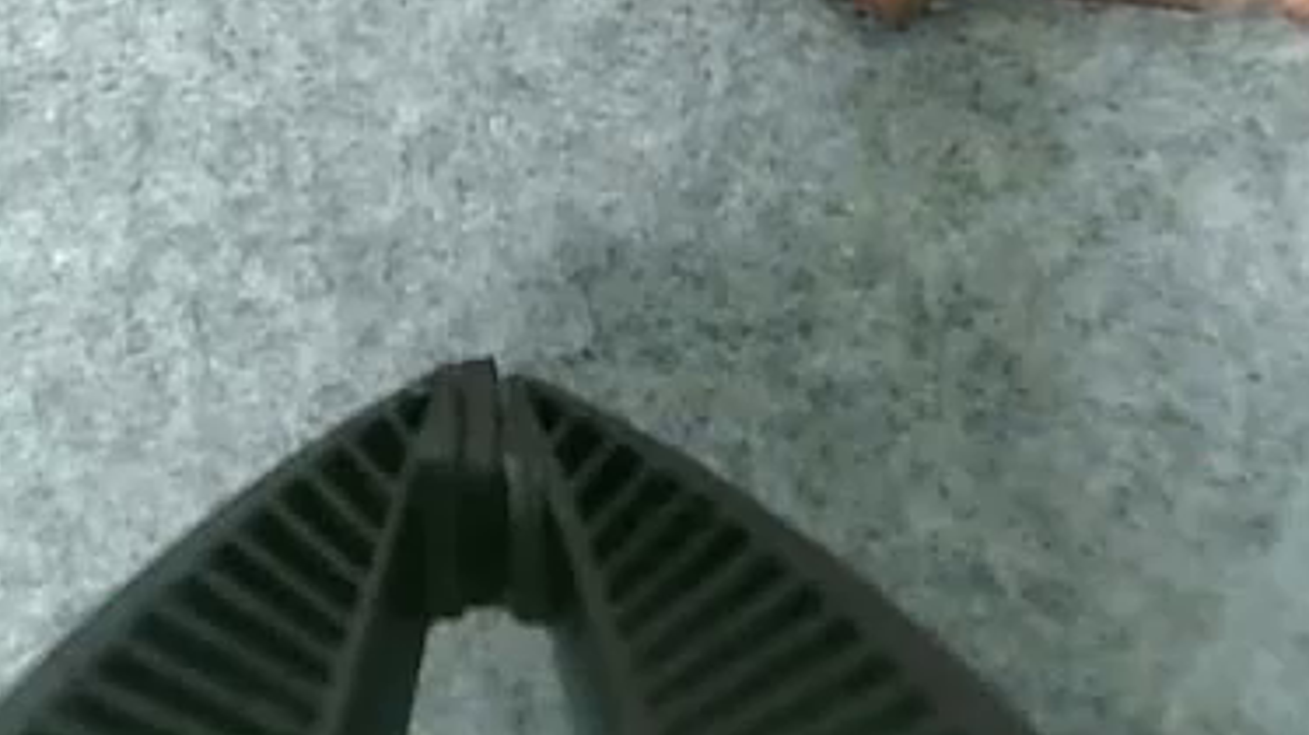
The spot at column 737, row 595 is 5.6 centimeters above the tabletop.
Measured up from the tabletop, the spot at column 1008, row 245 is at 0.0 centimeters.
